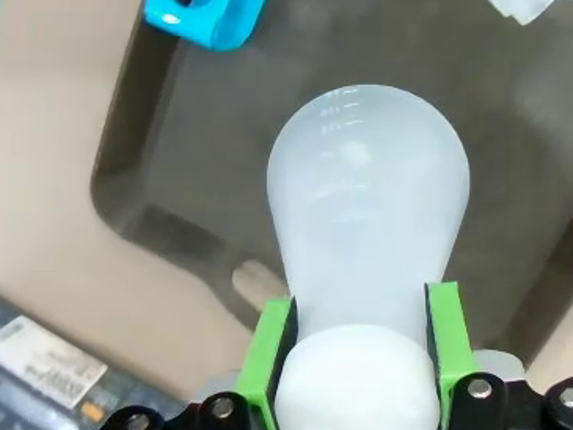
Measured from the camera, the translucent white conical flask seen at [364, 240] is 15.5 centimetres away.
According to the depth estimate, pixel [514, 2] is 18.8 centimetres from the camera.
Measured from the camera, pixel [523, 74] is 28.1 centimetres away.
